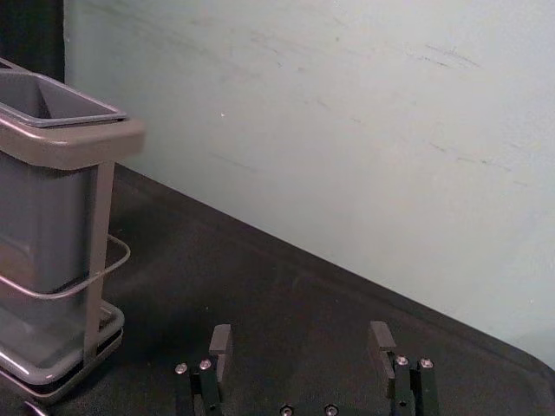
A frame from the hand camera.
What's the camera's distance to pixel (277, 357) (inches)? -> 11.0 inches
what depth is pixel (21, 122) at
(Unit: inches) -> 5.0 inches
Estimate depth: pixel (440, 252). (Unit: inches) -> 27.1 inches
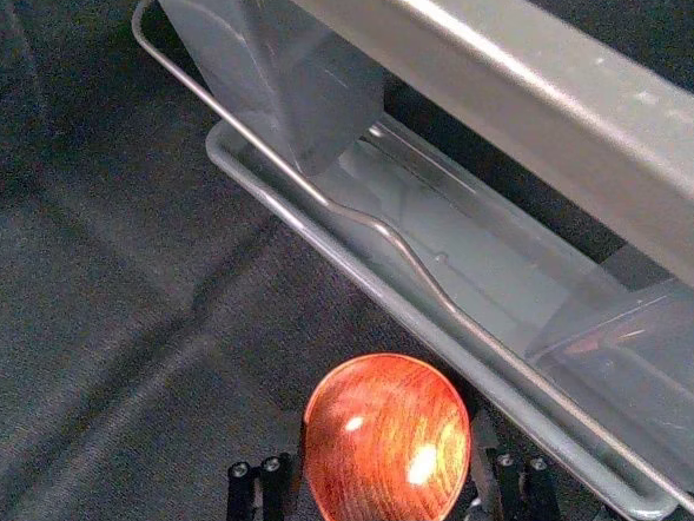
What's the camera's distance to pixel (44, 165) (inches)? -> 9.4 inches
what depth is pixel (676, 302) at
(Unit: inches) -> 2.8 inches
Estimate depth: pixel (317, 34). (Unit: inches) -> 4.7 inches
